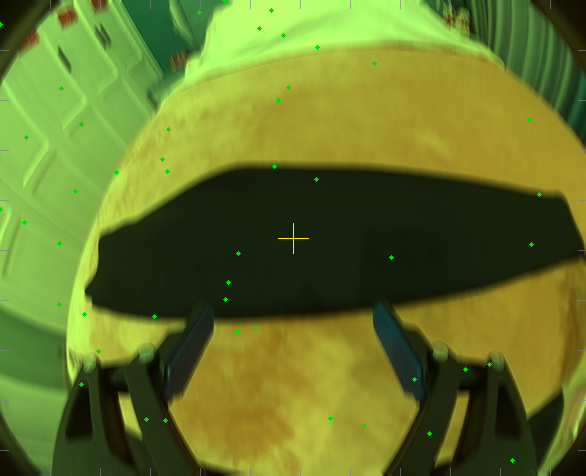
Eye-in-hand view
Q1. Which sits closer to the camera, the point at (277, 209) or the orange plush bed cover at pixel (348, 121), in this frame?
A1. point at (277, 209)

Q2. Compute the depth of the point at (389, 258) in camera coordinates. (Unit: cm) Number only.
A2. 23.2

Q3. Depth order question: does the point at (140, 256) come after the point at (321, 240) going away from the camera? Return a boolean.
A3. True

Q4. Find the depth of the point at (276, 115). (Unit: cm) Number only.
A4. 43.2

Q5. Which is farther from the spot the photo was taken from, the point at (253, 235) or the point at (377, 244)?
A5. point at (253, 235)

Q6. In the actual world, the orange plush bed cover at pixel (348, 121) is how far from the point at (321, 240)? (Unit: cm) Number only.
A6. 26.1

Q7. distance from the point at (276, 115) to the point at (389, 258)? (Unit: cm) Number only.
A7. 38.5

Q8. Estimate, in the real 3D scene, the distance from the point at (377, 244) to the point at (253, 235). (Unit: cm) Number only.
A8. 14.8

